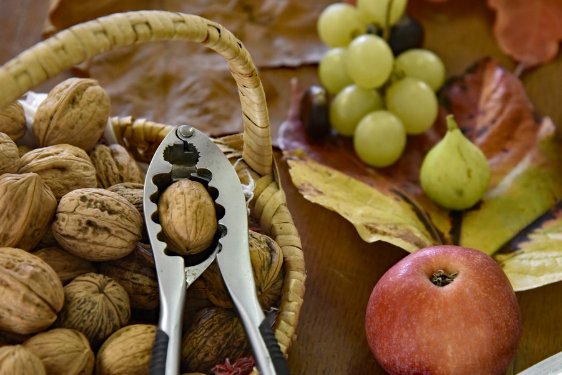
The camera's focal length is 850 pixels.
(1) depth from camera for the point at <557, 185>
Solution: Looking through the camera, the point at <557, 185> is about 44.6 cm away.
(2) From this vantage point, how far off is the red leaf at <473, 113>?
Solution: From where the picture was taken, the red leaf at <473, 113> is about 48.8 cm away.
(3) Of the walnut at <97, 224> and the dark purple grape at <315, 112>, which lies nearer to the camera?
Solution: Of the dark purple grape at <315, 112> and the walnut at <97, 224>, the one nearer the lens is the walnut.
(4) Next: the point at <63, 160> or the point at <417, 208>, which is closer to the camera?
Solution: In the depth comparison of the point at <63, 160> and the point at <417, 208>, the closer one is the point at <63, 160>.
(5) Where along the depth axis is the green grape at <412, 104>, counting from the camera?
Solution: The depth of the green grape at <412, 104> is 47.0 cm.
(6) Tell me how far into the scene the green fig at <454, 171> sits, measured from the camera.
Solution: The image puts the green fig at <454, 171> at a depth of 43.2 cm.
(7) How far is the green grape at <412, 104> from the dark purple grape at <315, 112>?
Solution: The direct distance between the green grape at <412, 104> and the dark purple grape at <315, 112> works out to 5.4 cm.
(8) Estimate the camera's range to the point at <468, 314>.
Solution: Along the camera's viewing axis, the point at <468, 314> is 34.8 cm out.
